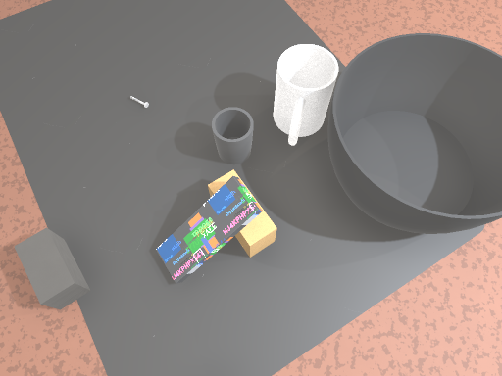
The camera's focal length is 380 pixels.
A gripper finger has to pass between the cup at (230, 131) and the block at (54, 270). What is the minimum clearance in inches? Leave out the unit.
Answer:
7.6
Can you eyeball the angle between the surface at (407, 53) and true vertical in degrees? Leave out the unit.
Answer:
4
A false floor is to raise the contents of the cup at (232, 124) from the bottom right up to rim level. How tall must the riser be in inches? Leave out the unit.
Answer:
2.0
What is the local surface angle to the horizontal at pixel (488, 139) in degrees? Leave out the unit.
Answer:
71
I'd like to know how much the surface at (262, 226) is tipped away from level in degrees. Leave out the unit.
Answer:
0
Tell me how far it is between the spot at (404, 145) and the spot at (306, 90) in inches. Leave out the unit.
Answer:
5.9
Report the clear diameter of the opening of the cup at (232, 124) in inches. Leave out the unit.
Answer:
1.5
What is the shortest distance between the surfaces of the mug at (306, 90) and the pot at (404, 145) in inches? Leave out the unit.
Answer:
0.3
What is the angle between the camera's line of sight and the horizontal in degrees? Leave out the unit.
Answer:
65
